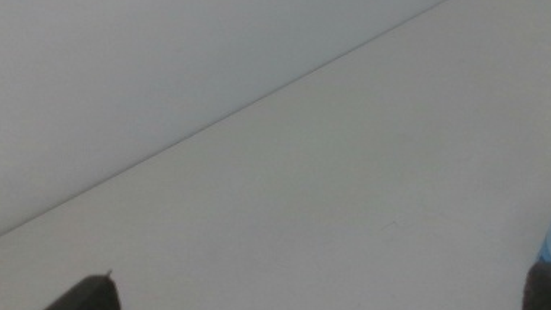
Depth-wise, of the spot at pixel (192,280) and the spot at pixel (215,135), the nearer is the spot at pixel (192,280).
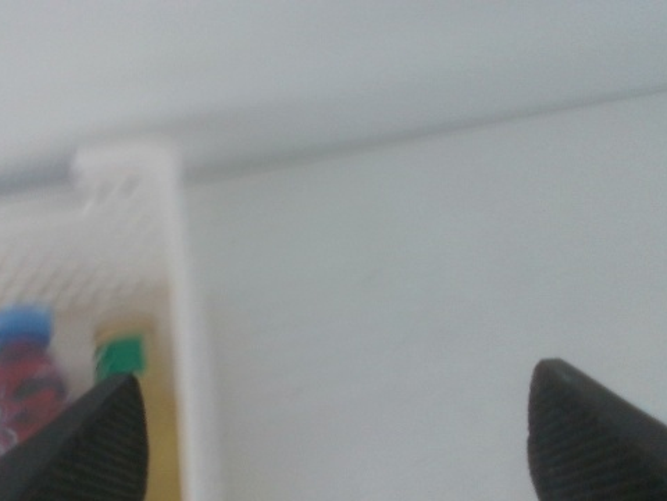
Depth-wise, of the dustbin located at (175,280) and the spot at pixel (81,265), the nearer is the dustbin located at (175,280).
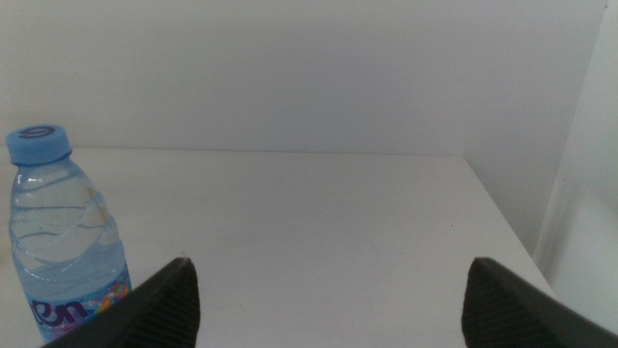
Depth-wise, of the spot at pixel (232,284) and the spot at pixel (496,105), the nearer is the spot at pixel (232,284).
